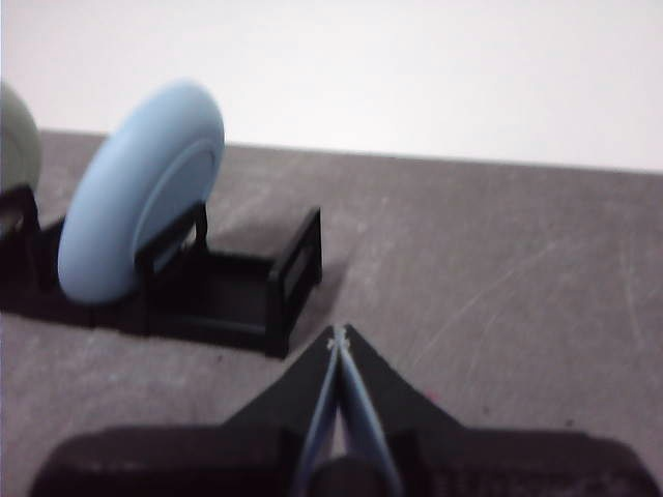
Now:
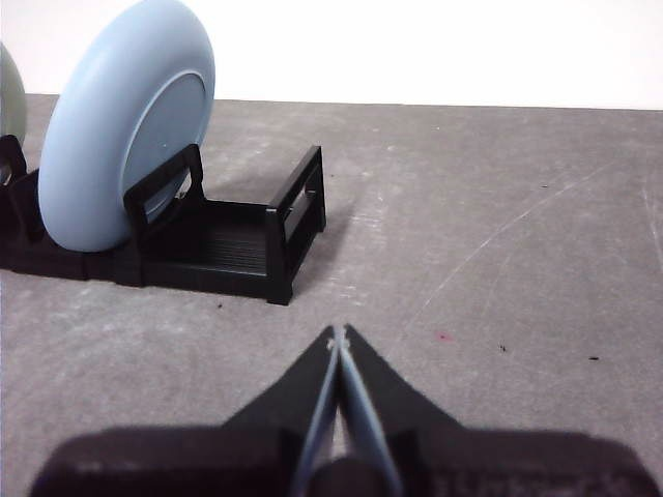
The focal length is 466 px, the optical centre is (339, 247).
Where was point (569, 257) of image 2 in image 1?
[549, 319]
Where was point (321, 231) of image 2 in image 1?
[317, 284]
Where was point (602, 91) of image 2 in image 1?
[585, 152]
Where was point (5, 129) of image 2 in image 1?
[20, 178]
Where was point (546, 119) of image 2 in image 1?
[532, 177]
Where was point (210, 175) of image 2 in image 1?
[213, 223]
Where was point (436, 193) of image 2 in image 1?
[427, 249]
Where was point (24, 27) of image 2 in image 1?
[36, 67]
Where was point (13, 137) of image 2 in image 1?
[29, 187]
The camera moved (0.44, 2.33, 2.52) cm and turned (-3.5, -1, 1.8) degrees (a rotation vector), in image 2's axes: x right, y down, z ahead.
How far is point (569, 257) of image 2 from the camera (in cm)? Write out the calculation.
In image 1: (549, 319)
Lens distortion: small
With the camera's turn undone = (549, 319) rotated by (3.5, 1, -1.8) degrees = (559, 284)
Shift in y = 284 - 257 = 27 px
Pixels from centre = 284 - 247 = 37 px
Depth = (focal length * move down - pixels from centre * move ahead) / shift = (466 * 2.33 - 37 * 2.52) / 27 = (1085.78 - 93.24) / 27 = 992.54 / 27 = 36.8 cm
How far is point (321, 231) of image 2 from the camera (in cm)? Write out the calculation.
In image 1: (317, 284)
Lens distortion: small
With the camera's turn undone = (317, 284) rotated by (3.5, 1, -1.8) degrees = (326, 256)
Shift in y = 256 - 231 = 25 px
Pixels from centre = 256 - 247 = 9 px
Depth = (focal length * move down - pixels from centre * move ahead) / shift = (466 * 2.33 - 9 * 2.52) / 25 = (1085.78 - 22.68) / 25 = 1063.1 / 25 = 42.5 cm
